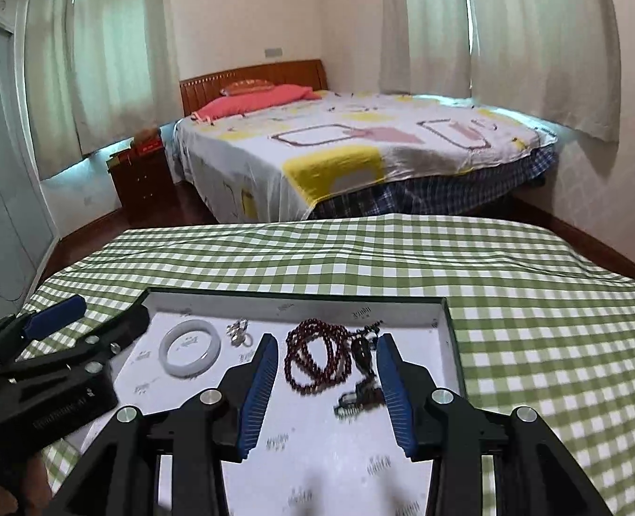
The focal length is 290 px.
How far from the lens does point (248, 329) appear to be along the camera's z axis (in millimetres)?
283

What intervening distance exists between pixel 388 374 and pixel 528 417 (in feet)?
0.176

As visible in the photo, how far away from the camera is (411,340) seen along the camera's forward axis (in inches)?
9.83

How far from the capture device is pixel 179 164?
6.967 feet

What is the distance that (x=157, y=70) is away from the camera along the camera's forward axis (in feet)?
5.466

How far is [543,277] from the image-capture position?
0.935 ft

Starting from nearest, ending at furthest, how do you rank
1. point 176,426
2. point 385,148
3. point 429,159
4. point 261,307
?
point 176,426
point 261,307
point 385,148
point 429,159

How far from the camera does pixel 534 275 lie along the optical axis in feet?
0.950

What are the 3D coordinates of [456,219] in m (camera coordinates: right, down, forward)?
(0.229, -0.065, 0.439)

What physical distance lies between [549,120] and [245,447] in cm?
163.8

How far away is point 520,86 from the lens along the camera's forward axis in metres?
1.001

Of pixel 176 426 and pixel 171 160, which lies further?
pixel 171 160

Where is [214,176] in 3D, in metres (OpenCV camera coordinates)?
(-0.385, -0.304, 1.002)

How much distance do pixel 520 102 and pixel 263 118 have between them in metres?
1.316

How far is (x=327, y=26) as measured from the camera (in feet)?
6.864

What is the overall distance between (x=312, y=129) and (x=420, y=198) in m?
0.369

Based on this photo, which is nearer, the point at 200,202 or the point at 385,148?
the point at 385,148

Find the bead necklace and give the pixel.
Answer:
(318, 357)
